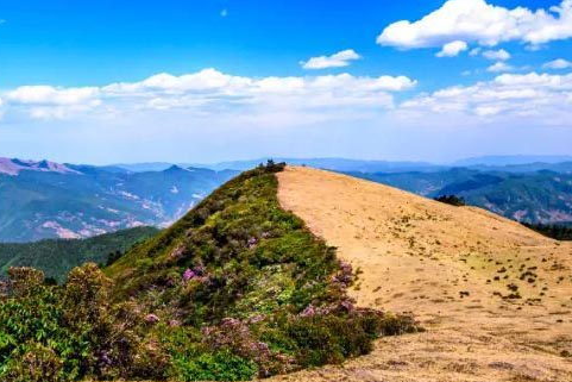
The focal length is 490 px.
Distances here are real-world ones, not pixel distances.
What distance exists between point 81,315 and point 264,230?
25.3m

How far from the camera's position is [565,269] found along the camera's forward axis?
28371mm

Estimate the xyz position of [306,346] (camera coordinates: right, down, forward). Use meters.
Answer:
(0.67, 5.61, 17.83)

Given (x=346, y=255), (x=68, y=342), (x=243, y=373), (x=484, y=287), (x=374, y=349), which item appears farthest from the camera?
(x=346, y=255)

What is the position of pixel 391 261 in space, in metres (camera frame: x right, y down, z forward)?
(6.44, 4.39, 30.94)

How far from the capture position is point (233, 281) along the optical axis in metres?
31.6

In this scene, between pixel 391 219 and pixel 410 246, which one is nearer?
pixel 410 246

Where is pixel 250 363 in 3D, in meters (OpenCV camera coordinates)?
(-1.17, 5.44, 15.52)

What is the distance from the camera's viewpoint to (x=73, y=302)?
13278 mm

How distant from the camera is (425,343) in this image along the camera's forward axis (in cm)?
1839

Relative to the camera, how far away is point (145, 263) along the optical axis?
4251 cm

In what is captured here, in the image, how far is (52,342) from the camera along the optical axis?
12143 mm

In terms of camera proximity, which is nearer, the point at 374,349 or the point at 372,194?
the point at 374,349

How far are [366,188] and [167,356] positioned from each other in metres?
41.8

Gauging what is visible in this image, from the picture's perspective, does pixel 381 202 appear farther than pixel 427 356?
Yes

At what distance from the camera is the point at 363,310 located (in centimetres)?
2328

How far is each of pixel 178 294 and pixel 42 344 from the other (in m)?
21.7

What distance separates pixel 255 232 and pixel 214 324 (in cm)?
1179

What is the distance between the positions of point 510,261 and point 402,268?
284 inches

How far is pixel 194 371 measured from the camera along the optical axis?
46.7 ft

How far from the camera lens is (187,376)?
13.9m

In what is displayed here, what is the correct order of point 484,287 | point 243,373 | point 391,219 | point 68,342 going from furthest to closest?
point 391,219 → point 484,287 → point 243,373 → point 68,342

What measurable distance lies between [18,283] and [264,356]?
7.86 m
